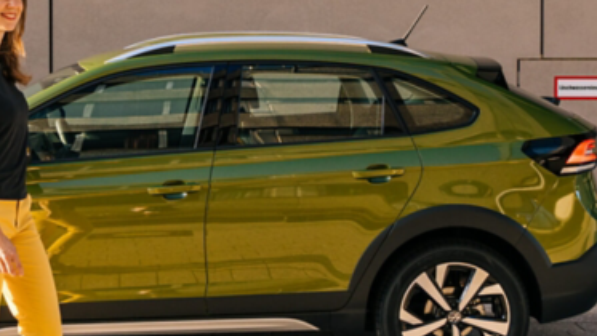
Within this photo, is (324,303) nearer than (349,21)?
Yes

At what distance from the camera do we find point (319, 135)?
570cm

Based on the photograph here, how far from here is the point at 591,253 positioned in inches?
232

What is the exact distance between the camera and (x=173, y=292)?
554 cm

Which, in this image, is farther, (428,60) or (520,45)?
(520,45)

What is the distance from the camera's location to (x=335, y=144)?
5689mm

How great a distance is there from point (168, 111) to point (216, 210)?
0.52 meters

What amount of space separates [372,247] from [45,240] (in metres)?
1.49

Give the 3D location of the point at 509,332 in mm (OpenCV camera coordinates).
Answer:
(974, 761, 5795)

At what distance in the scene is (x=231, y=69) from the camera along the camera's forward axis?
5725 mm

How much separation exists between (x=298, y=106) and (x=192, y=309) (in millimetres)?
1065

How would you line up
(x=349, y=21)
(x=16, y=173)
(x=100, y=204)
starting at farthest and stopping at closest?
(x=349, y=21) → (x=100, y=204) → (x=16, y=173)

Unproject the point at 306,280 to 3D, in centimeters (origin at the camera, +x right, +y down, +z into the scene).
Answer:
(3, 52, 566)

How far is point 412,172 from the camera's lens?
5.70 m

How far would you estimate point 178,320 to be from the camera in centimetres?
558

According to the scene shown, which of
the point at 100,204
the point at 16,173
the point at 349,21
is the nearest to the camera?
the point at 16,173

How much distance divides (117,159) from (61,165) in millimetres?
256

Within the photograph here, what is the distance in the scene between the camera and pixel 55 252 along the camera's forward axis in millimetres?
5393

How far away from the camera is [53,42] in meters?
8.70

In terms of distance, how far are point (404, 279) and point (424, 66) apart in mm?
1021

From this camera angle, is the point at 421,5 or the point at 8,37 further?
the point at 421,5

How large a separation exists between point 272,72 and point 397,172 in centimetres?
75

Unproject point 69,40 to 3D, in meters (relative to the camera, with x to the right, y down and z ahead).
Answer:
(-1.65, -0.92, 8.71)
